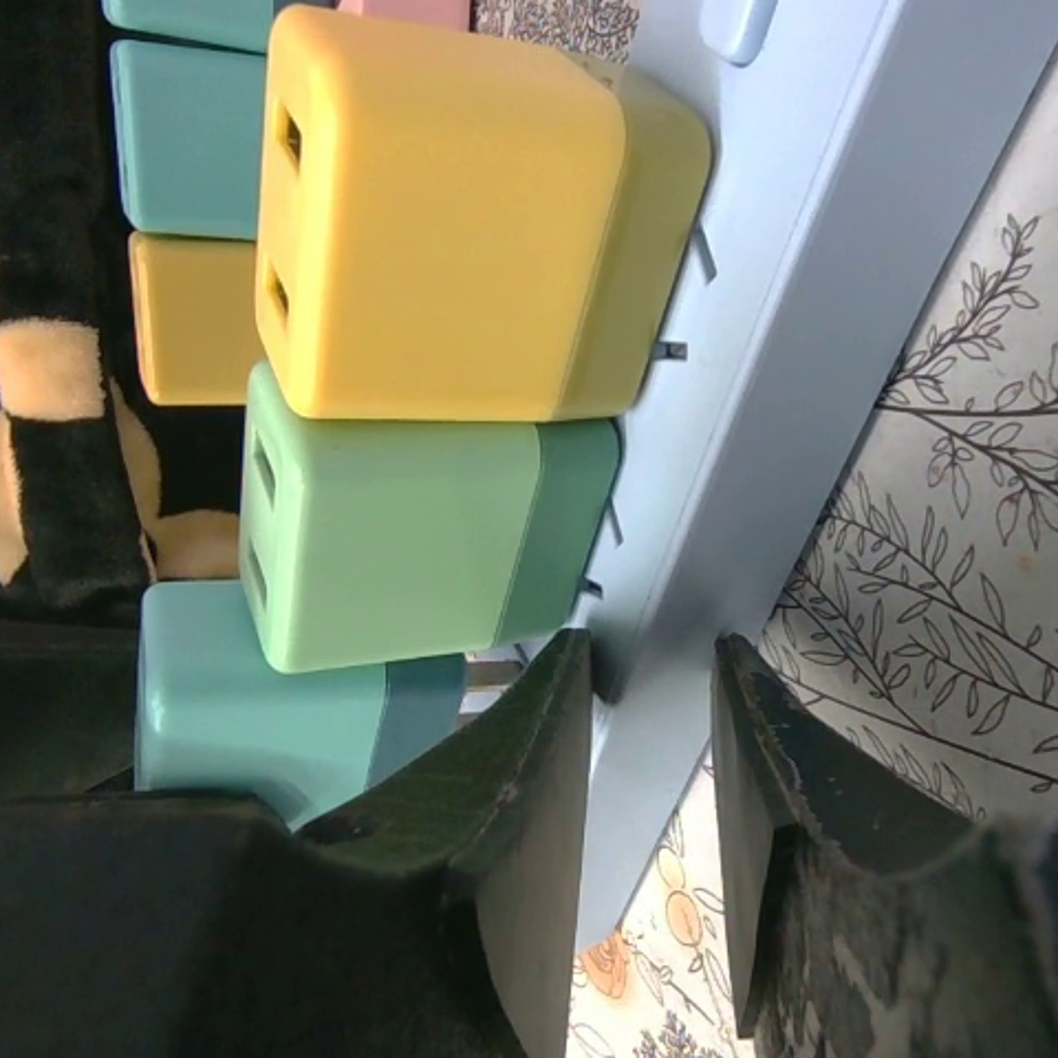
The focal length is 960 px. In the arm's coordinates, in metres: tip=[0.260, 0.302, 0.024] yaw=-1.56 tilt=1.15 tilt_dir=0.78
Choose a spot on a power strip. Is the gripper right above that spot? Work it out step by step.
Power strip: pixel (860, 104)
Going straight down, the gripper lands at: (654, 657)
Error right in the image ≈ 0.049 m
Error up in the image ≈ 0.069 m
Image right, in the arm's axes = (cos(yaw), sin(yaw)) = (cos(-1.56), sin(-1.56)) = (0.011, -1.000)
Image up, in the arm's axes = (-sin(yaw), cos(yaw)) = (1.000, 0.011)
Move = error right · image right + error up · image up = 0.049 · (0.011, -1.000) + 0.069 · (1.000, 0.011) = (0.070, -0.048) m
Target = tip + move = (0.260, 0.302) + (0.070, -0.048) = (0.330, 0.254) m
Length of the move = √(0.070² + (-0.048)²) = 0.085 m
Lined up (within 0.02 m)? 0.085 ≥ 0.02, so no
